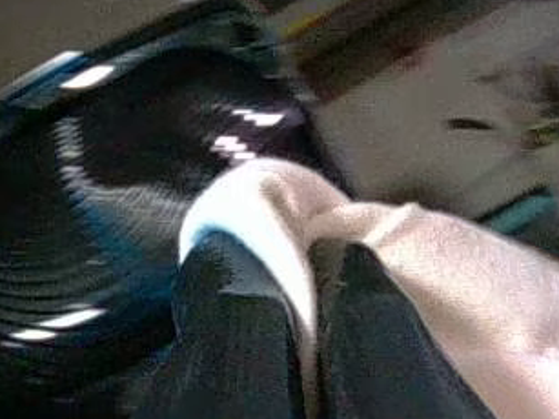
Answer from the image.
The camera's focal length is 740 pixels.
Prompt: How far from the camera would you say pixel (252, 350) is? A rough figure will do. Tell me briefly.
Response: Pixel (252, 350) sits about 3in away.

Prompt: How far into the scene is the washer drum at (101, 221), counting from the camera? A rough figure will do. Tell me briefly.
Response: About 30in.

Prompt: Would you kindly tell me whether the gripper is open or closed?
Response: The gripper appears to be closed, with its dark fingers pinching something between them.

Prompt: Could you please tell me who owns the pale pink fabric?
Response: Sorry, I can't tell.

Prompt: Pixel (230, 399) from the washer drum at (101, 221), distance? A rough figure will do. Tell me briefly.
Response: 28in

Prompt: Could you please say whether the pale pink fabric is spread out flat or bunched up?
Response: The pale pink fabric is bunched up.

